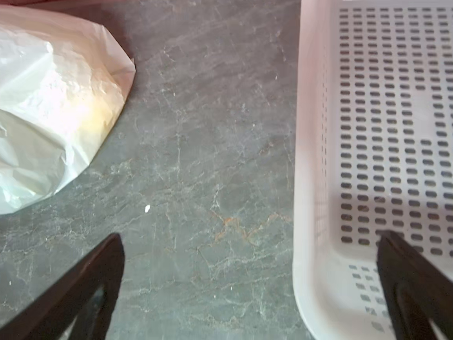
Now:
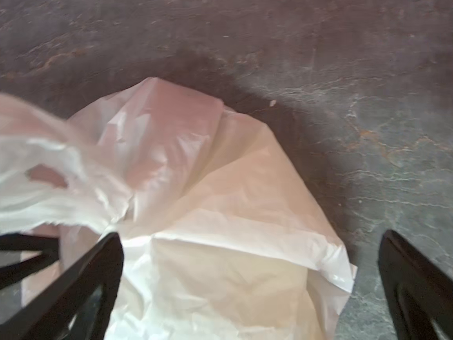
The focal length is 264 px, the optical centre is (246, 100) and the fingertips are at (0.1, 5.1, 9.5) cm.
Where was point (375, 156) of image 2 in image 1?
[239, 240]
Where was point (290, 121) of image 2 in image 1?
[164, 223]
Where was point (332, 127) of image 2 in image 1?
[201, 221]
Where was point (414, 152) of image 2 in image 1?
[267, 229]
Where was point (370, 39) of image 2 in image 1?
[223, 132]
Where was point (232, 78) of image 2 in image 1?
[107, 190]
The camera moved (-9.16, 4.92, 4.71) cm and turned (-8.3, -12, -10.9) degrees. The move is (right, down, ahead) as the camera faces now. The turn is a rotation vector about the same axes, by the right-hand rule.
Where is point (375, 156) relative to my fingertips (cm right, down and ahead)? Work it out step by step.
Match in image 1: (239, 240)
Lens distortion: small
With the camera's turn undone = (239, 240) rotated by (8.3, 12, 10.9) degrees = (272, 197)
Parallax in x = 272 - 375 = -103 px
Pixels from centre = 272 - 246 = 26 px
Depth = (focal length * move right - pixels from centre * move ahead) / parallax = (264 * (-9.16) - 26 * 4.71) / (-103) = (-2418.24 - 122.46) / (-103) = -2540.7 / (-103) = 24.7 cm
Right of the camera: about 12.1 cm
Down from the camera: about 4.9 cm
Offset = (right, down, depth) - fingertips = (12.1, 4.9, 24.7) - (0.1, 5.1, 9.5) = (12.0, -0.2, 15.2) cm
Is that point where the fingertips would close? no
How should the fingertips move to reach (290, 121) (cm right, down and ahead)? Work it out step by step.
Match in image 1: (164, 223)
Lens distortion: small
With the camera's turn undone = (164, 223) rotated by (8.3, 12, 10.9) degrees = (208, 164)
Parallax in x = 208 - 290 = -82 px
Pixels from centre = 208 - 246 = -38 px
Depth = (focal length * move right - pixels from centre * move ahead) / parallax = (264 * (-9.16) - (-38) * 4.71) / (-82) = (-2418.24 - (-178.98)) / (-82) = -2239.26 / (-82) = 27.3 cm
Right of the camera: about 4.5 cm
Down from the camera: about 2.0 cm
Offset = (right, down, depth) - fingertips = (4.5, 2.0, 27.3) - (0.1, 5.1, 9.5) = (4.4, -3.1, 17.8) cm
Is that point where the fingertips would close? no
